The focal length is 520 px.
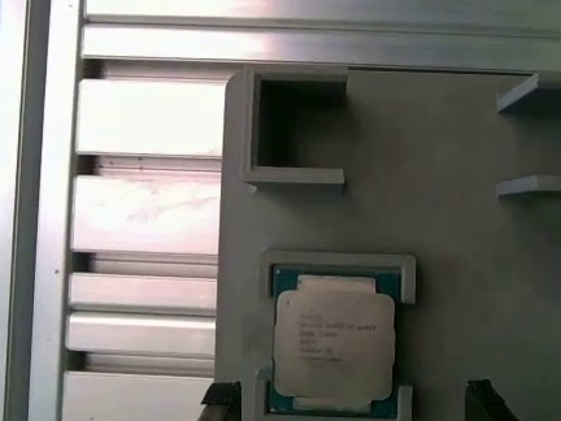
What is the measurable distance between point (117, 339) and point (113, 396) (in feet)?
0.076

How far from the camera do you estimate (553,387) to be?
7.61 inches

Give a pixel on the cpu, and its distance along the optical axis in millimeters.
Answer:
(333, 335), 187 millimeters

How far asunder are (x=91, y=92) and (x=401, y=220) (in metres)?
0.137

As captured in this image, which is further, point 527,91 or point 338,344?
point 338,344

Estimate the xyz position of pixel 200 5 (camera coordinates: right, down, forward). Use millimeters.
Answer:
(-33, -85, 215)

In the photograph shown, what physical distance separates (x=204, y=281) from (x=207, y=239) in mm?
17

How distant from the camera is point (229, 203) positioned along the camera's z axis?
20.5 centimetres

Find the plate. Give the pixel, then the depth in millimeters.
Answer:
(481, 265), 196 millimeters

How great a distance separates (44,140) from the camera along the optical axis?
220 millimetres

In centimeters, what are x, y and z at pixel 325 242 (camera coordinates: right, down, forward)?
(1.8, 1.2, 20.1)

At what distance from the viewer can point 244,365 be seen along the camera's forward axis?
20.3 centimetres

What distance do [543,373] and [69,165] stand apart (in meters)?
0.207

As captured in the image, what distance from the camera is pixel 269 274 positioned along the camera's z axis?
0.630 ft

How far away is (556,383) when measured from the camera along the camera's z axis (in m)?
0.193

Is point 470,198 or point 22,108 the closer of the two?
point 470,198

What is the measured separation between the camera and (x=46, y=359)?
219mm

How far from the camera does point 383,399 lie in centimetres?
18.7

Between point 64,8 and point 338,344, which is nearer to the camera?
point 338,344
